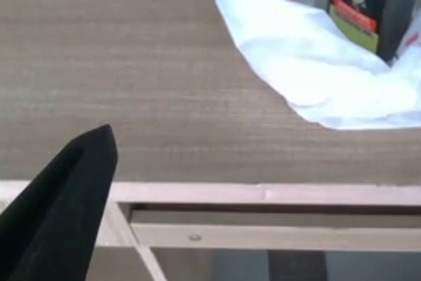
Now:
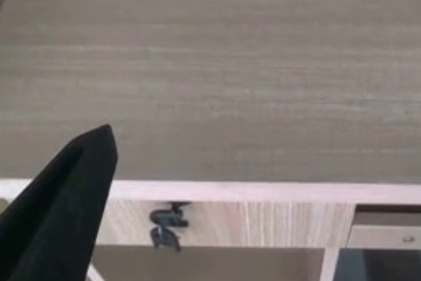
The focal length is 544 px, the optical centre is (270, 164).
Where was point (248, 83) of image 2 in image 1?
[6, 83]
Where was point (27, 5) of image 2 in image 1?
out of view
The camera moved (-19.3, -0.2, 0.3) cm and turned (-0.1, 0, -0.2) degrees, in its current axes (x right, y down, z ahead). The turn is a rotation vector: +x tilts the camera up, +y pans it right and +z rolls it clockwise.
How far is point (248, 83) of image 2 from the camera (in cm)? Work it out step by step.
Match in image 1: (6, 83)
Lens distortion: small
Corrected for the turn = (6, 83) rotated by (0.1, 0, 0.2) degrees = (6, 81)
Parallax in x = 6 - 248 = -242 px
Pixels from centre = 6 - 270 = -264 px
Depth = (focal length × move right - pixels from centre × move ahead) / parallax = (544 × (-19.3) - (-264) × 0.3) / (-242) = (-10499.2 - (-79.2)) / (-242) = -10420 / (-242) = 43.1 cm
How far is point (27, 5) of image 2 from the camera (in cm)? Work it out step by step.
Match in image 1: out of view, so can't triangulate
Depth by eye ≈ 47.6 cm
